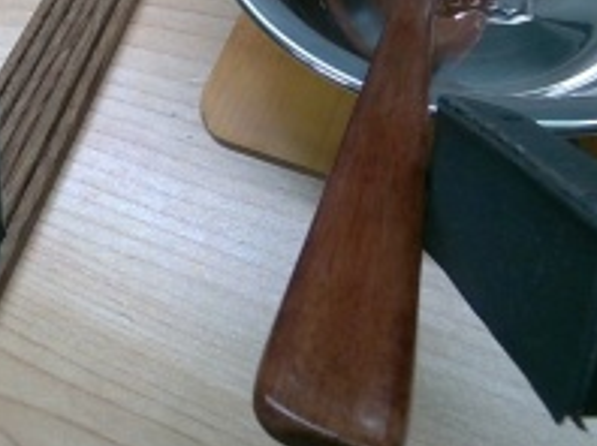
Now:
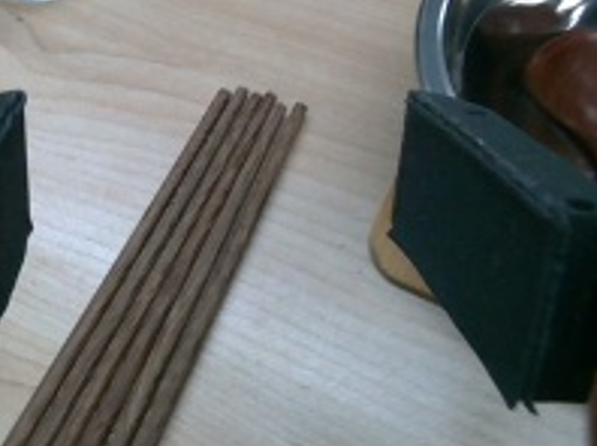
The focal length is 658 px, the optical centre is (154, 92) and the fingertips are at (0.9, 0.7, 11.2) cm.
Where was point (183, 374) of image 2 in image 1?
[11, 257]
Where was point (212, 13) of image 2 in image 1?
out of view
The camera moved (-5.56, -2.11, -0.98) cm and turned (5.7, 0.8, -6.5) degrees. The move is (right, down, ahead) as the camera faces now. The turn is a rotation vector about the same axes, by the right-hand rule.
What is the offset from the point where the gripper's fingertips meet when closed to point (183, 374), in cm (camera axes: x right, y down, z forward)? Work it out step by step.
In image 1: (11, 257)
Lens distortion: small
With the camera's turn undone = (11, 257) rotated by (-5.7, -0.8, 6.5) degrees = (-25, 311)
Parallax in x = -25 − 183 = -208 px
Pixels from centre = -25 − 154 = -179 px
Depth = (focal length × move right − pixels from centre × move ahead) / parallax = (658 × (-5.56) − (-179) × (-0.98)) / (-208) = (-3658.48 − 175.42) / (-208) = -3833.9 / (-208) = 18.4 cm
Right of the camera = (x − centre x) × depth / focal length = (183 − 154) × 18.4 / 658 = 0.8 cm
Down from the camera = (y − centre y) × depth / focal length = (374 − 92) × 18.4 / 658 = 7.9 cm
From the fingertips = (right, down, depth) − fingertips = (0.8, 7.9, 18.4) − (0.9, 0.7, 11.2) = (-0.1, 7.2, 7.2) cm
Would closing now pinch that exact spot? no
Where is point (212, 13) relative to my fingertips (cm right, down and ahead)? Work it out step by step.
In image 1: out of view, so can't triangulate
Estimated depth ≈ 26.4 cm
Right of the camera = (x − centre x) × depth / focal length = (212 − 154) × 26.4 / 658 = 2.3 cm
Down from the camera = (y − centre y) × depth / focal length = (13 − 92) × 26.4 / 658 = -3.2 cm
From the fingertips = (right, down, depth) − fingertips = (2.3, -3.2, 26.4) − (0.9, 0.7, 11.2) = (1.4, -3.9, 15.2) cm
Would closing now pinch that exact spot? no
